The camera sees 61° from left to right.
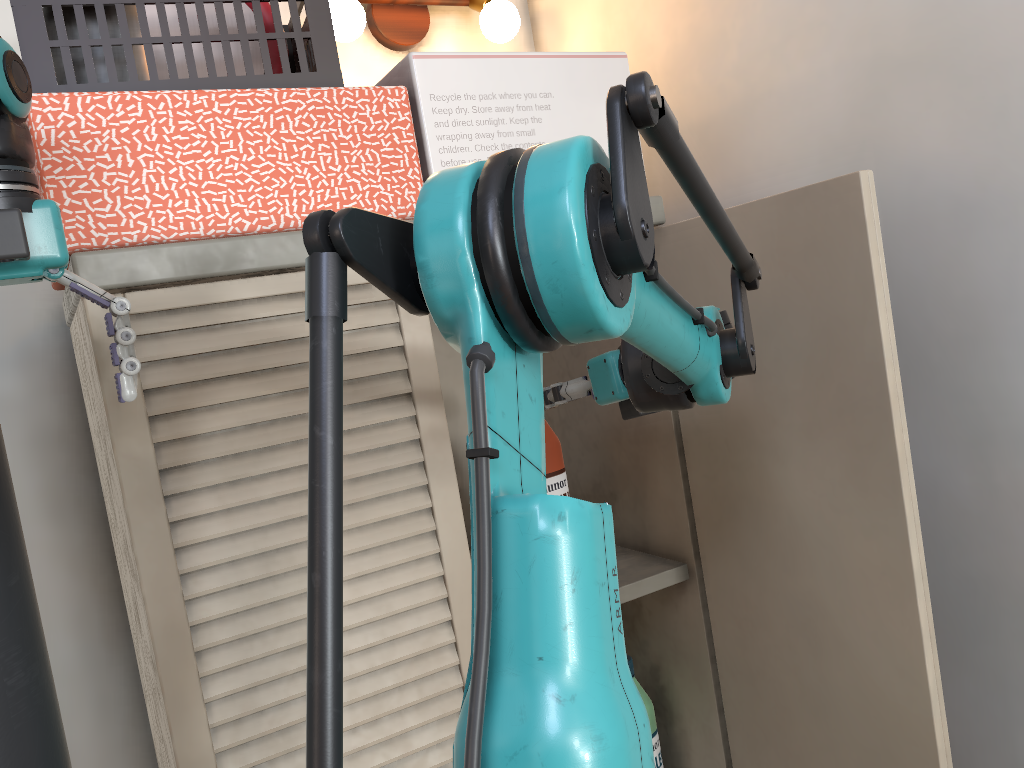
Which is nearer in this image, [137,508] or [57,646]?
[137,508]

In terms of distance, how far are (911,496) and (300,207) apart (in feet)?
2.20

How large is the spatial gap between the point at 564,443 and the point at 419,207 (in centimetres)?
99.4

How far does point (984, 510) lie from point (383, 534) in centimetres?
65.0

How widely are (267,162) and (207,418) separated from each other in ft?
0.87

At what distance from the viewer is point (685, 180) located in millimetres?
494

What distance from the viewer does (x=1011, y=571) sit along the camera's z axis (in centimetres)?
93.0

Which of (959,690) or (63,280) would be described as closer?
(63,280)

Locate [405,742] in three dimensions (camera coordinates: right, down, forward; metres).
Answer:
(-0.114, 0.385, 0.935)

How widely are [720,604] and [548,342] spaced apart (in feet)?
2.60

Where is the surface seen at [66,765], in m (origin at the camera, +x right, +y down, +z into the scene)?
(-0.111, 0.095, 0.218)

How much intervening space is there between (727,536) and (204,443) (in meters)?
0.63

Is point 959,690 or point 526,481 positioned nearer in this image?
point 526,481

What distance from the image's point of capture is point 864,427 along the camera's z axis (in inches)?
33.84

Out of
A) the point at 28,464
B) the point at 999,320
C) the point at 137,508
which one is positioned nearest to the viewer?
the point at 137,508

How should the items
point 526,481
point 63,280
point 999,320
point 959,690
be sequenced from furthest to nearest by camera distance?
point 959,690, point 999,320, point 63,280, point 526,481

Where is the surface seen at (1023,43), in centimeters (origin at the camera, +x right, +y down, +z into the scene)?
(48.3, -32.2, 82.3)

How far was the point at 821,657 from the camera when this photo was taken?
3.189 feet

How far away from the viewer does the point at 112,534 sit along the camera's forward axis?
116.3cm

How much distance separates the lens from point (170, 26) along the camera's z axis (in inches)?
39.55

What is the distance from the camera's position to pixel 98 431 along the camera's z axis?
3.224ft

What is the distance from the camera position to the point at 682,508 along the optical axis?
1.15m

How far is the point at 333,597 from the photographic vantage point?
0.36 metres
